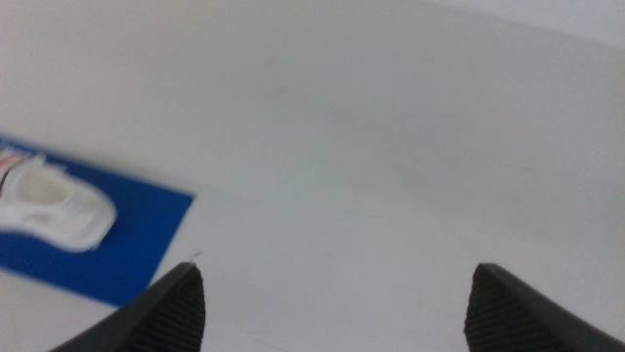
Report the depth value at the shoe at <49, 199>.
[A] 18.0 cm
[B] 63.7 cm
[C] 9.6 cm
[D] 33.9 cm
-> [D] 33.9 cm
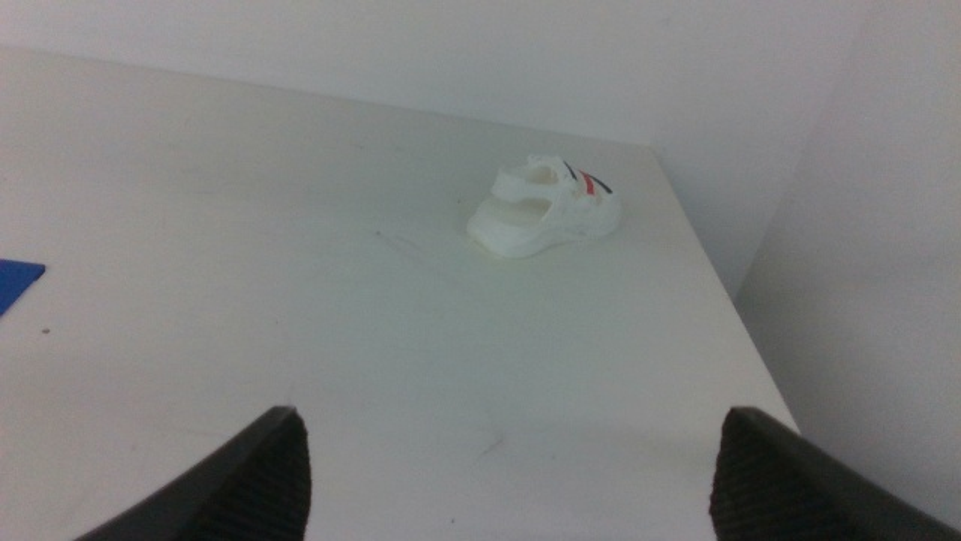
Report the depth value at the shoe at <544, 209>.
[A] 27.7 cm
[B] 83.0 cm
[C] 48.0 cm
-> [C] 48.0 cm
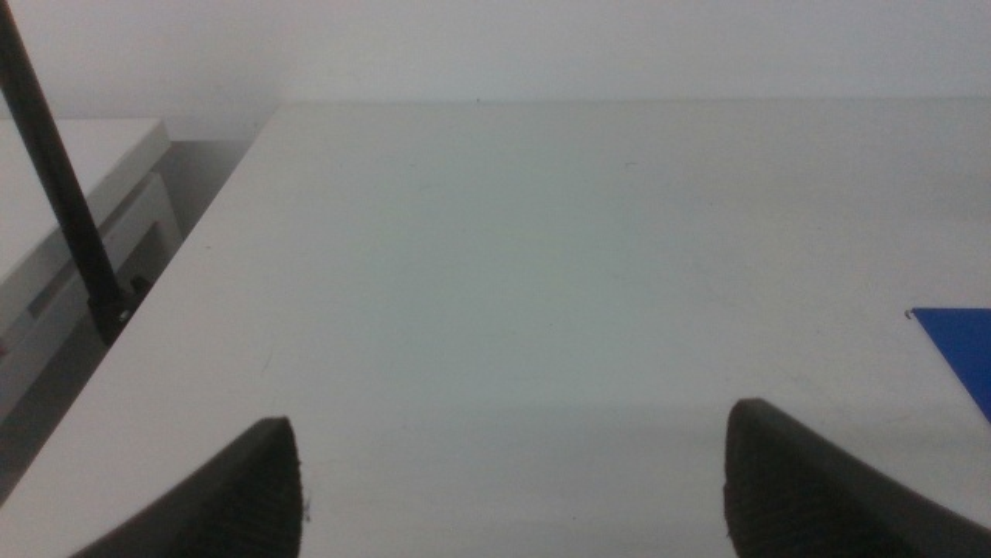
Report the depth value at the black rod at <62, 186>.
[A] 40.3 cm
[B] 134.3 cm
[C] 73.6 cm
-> [A] 40.3 cm
